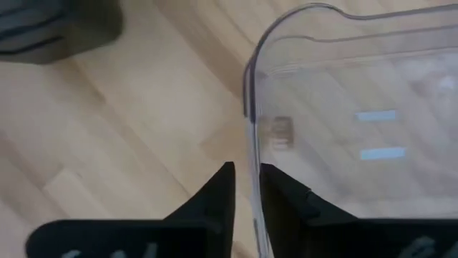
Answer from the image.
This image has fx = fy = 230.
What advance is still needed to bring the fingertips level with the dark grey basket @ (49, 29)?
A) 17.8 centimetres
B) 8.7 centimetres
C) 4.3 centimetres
B
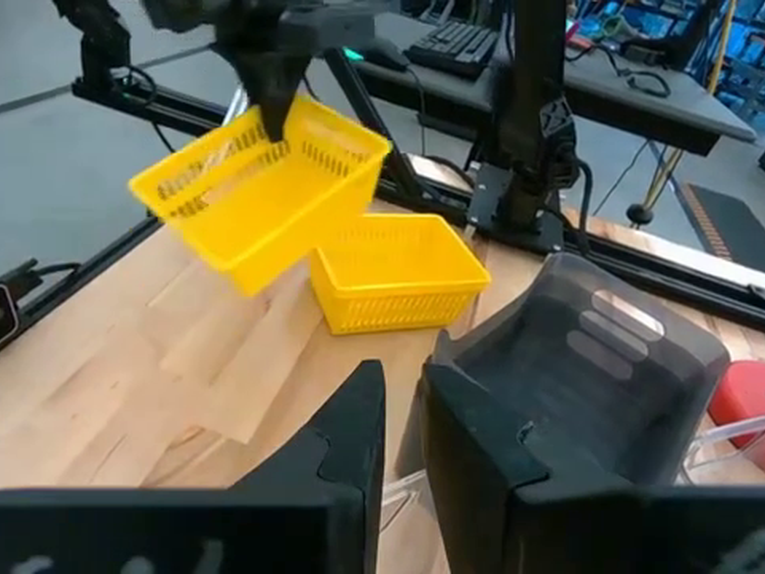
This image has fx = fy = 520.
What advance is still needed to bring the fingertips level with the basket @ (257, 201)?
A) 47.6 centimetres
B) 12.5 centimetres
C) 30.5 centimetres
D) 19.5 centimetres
C
